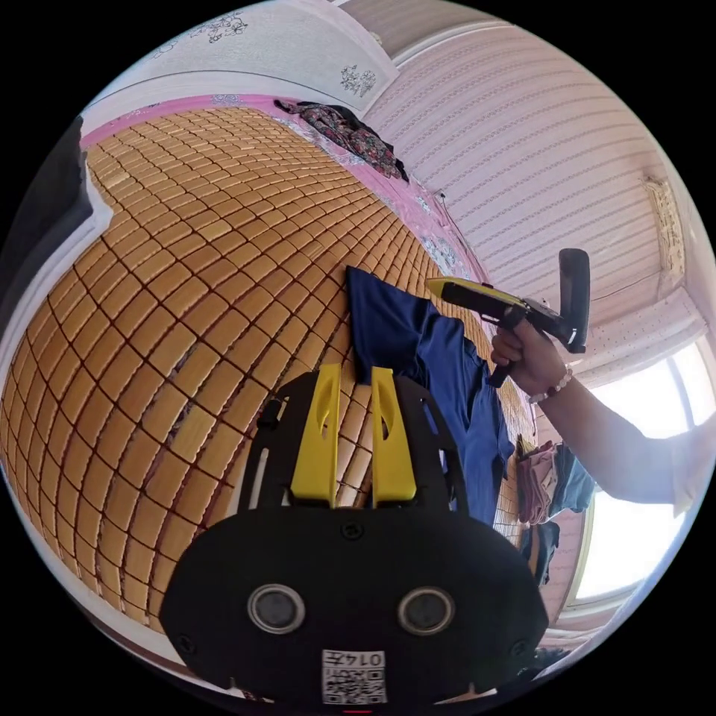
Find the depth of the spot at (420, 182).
987 mm or so.
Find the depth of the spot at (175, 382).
109 mm or so.
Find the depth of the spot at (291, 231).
216 mm or so.
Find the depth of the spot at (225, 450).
120 mm or so.
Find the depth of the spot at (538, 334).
188 mm or so.
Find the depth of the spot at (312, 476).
64 mm or so.
